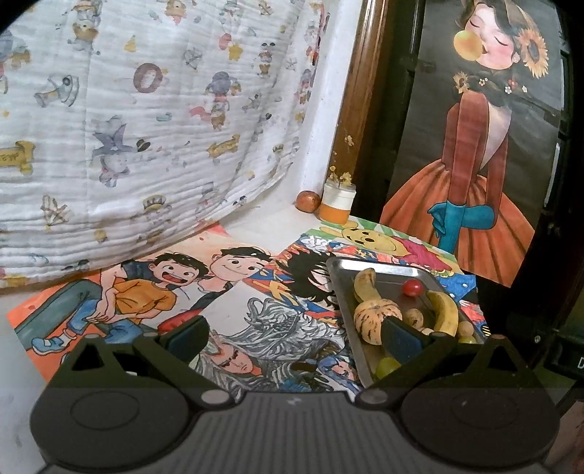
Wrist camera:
Prompt: What distance separates the surface at (189, 248) from the surface at (126, 119), in m?
Response: 0.216 metres

Prompt: Estimate depth: the surface at (508, 145). Report lengths in m.
Response: 0.652 metres

Prompt: In the actual world, the surface at (433, 150) is how far from the surface at (75, 174), in m?
Response: 0.940 metres

Prompt: Which is at a greater distance from the camera, the surface at (126, 119) or the surface at (433, 150)?
Response: the surface at (433, 150)

